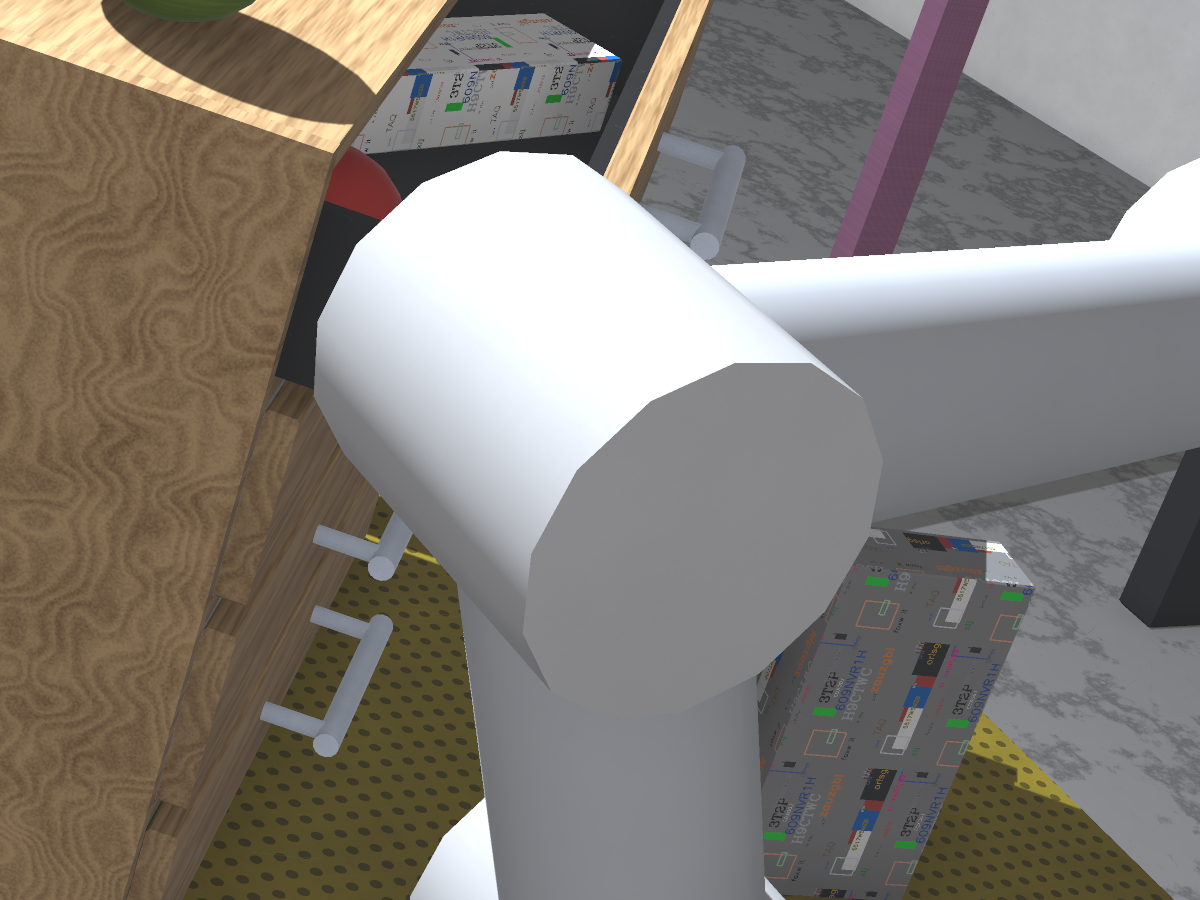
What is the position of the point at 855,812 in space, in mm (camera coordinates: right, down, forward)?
(113, 160, 1224)

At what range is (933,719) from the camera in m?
1.21

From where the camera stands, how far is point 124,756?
0.96 m

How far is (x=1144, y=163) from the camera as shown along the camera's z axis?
15.472 ft

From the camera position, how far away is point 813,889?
1.24 metres

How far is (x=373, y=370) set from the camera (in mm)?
675

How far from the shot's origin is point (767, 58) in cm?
469.5

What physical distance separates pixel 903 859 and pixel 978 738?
0.610 feet

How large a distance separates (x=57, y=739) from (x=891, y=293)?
0.36 m

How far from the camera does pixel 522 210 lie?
2.221 ft

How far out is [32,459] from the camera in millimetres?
921

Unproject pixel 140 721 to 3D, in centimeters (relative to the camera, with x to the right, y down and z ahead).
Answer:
(-15.9, 9.4, 95.6)

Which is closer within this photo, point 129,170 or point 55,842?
point 129,170

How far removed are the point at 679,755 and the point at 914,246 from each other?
3414 mm

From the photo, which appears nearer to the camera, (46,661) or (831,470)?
(831,470)

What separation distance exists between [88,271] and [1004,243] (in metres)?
3.42

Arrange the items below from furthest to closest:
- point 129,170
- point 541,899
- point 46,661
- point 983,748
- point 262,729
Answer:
point 983,748 > point 262,729 > point 46,661 > point 129,170 > point 541,899
